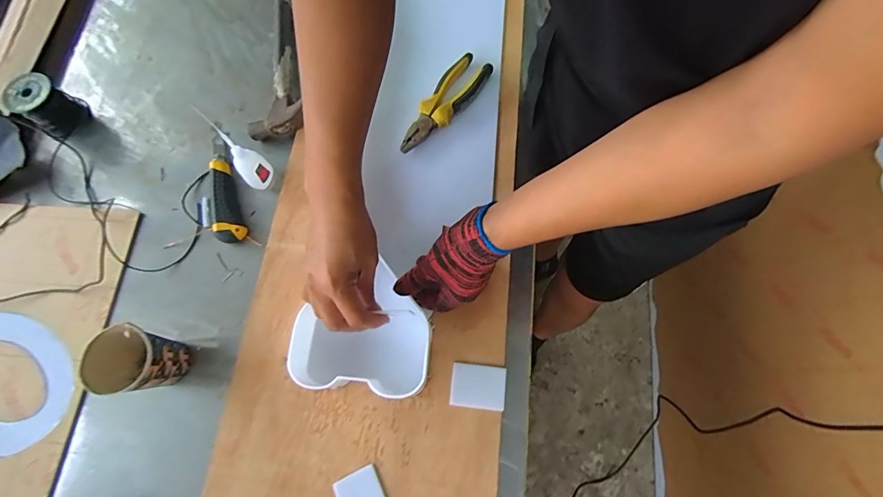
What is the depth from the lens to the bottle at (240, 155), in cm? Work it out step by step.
Opposite edges: (194, 106), (263, 190)
True span parallel to the image plane ≈ 14.7 cm
Apparent span = √((263 - 194)² + (190 - 106)²) = 109 px
Focal length ≈ 410 px
Depth = focal length · true span / apparent span = 410 · 14.7 / 109 = 55.3 cm
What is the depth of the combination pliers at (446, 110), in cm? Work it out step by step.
Opposite edges: (473, 59), (399, 148)
True span parallel to the image plane ≈ 17.2 cm
Apparent span = √((473 - 399)² + (148 - 59)²) = 116 px
Depth = focal length · true span / apparent span = 410 · 17.2 / 116 = 60.8 cm
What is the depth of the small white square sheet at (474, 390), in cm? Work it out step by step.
Opposite edges: (450, 383), (505, 390)
True span parallel to the image plane ≈ 6.7 cm
Apparent span = √((505 - 450)² + (390 - 383)²) = 55 px
Depth = focal length · true span / apparent span = 410 · 6.7 / 55 = 49.9 cm
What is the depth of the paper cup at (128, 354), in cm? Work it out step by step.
Opposite edges: (79, 367), (192, 351)
True span parallel to the image plane ≈ 13.7 cm
Apparent span = √((192 - 79)² + (367 - 351)²) = 114 px
Depth = focal length · true span / apparent span = 410 · 13.7 / 114 = 49.3 cm
